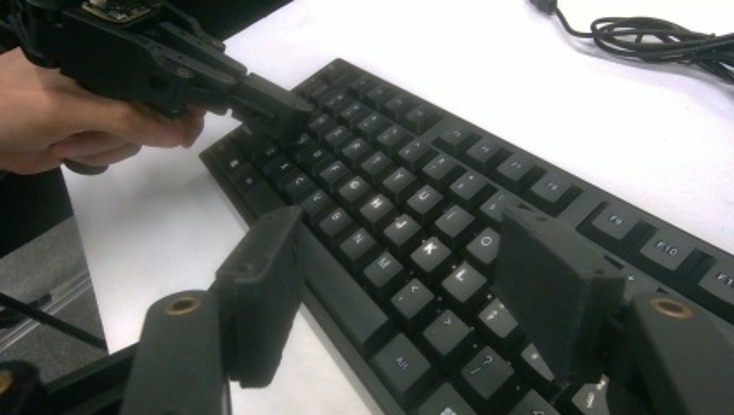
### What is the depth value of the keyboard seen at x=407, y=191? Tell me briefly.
It's about 18.7 cm away.

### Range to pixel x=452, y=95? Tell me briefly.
The camera is 25.7 cm from pixel x=452, y=95.

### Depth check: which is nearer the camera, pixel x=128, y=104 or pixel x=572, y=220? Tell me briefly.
Pixel x=572, y=220.

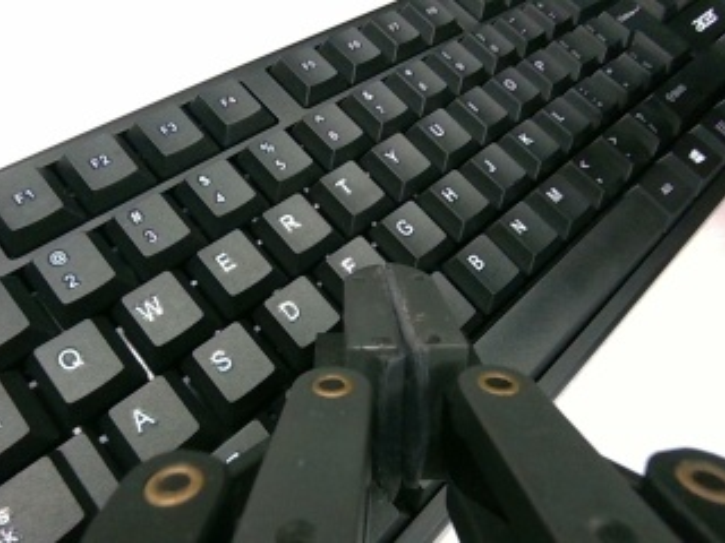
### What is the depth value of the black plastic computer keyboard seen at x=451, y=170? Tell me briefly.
It's about 14.3 cm away.

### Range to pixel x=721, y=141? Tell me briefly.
The camera is 17.9 cm from pixel x=721, y=141.

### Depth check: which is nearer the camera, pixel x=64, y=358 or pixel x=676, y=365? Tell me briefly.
Pixel x=64, y=358.

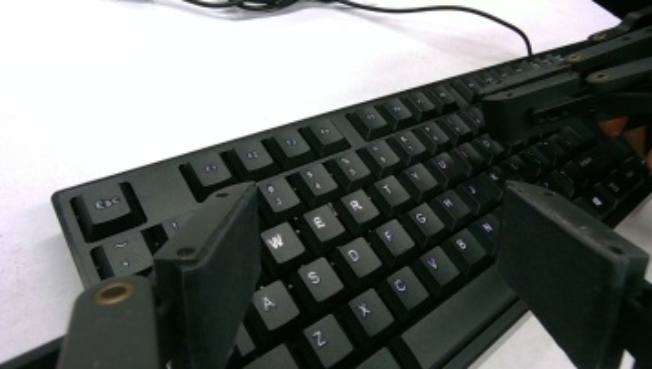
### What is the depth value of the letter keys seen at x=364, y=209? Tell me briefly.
It's about 16.7 cm away.

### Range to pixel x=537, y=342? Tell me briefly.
The camera is 17.2 cm from pixel x=537, y=342.

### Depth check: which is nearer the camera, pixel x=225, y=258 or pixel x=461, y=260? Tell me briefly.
Pixel x=225, y=258.

